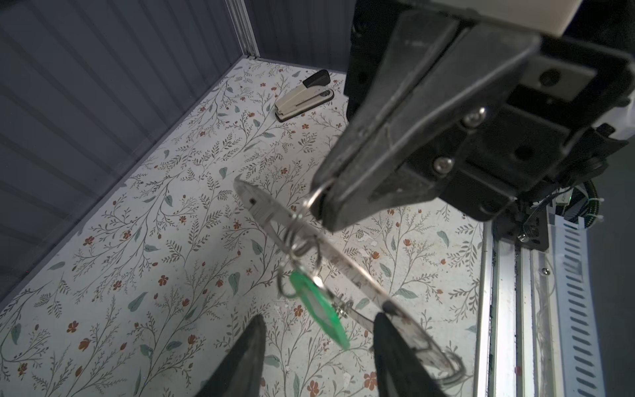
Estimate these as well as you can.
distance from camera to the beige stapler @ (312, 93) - 53.5 centimetres
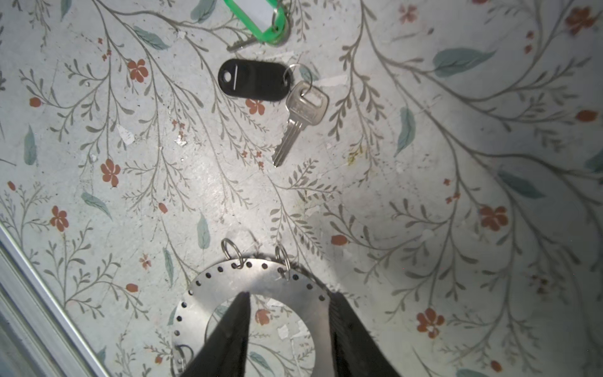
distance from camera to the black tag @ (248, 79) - 13.7 centimetres
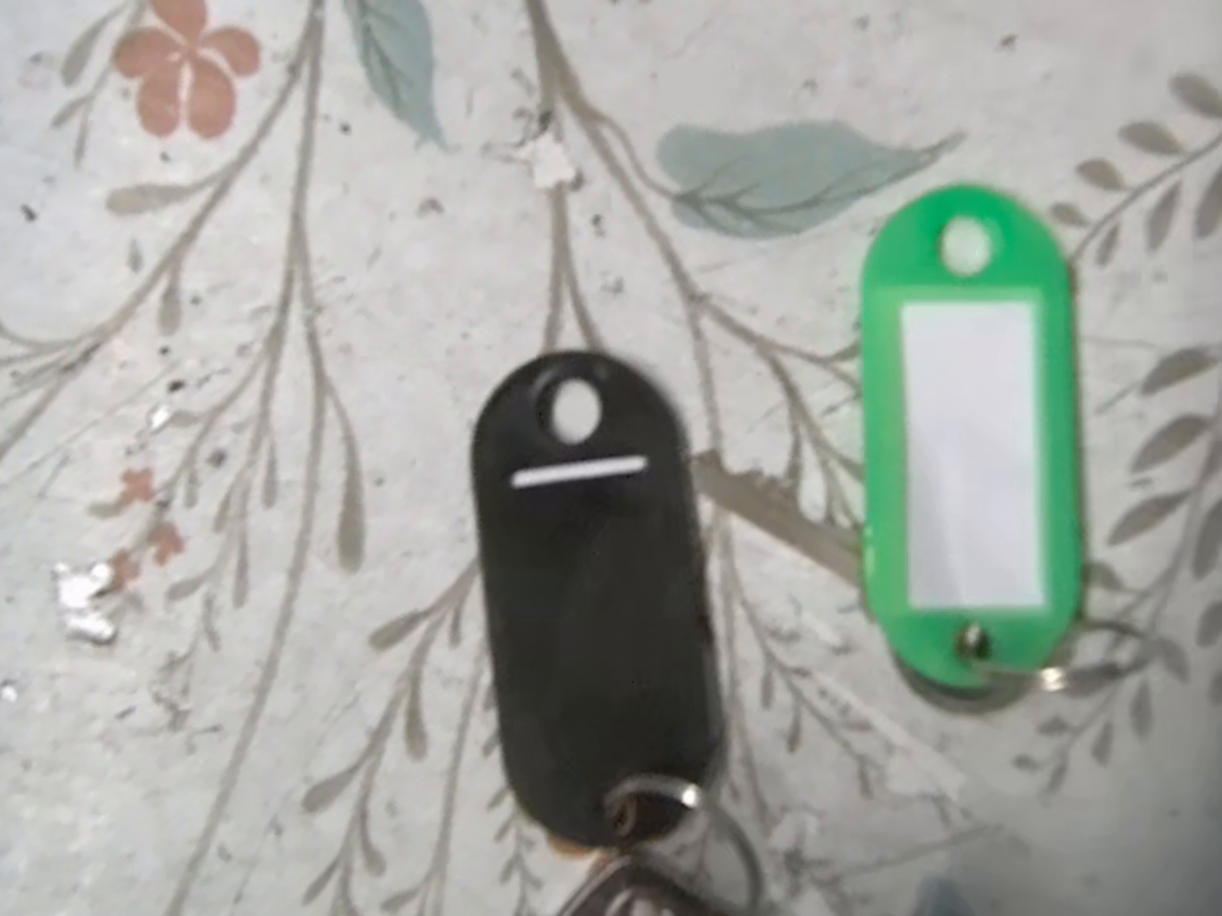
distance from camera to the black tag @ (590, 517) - 11.1 centimetres
